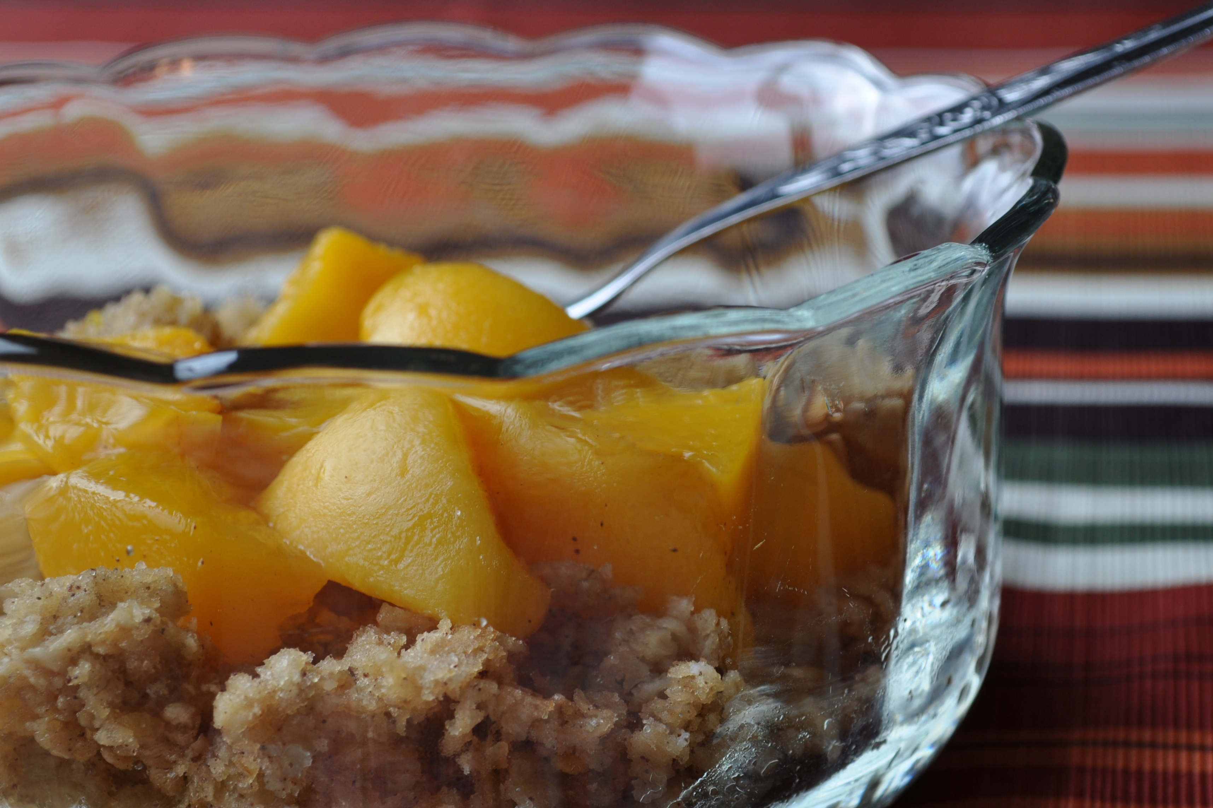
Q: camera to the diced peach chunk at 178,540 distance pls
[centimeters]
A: 18.6
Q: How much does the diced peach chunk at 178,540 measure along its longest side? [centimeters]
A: 2.5
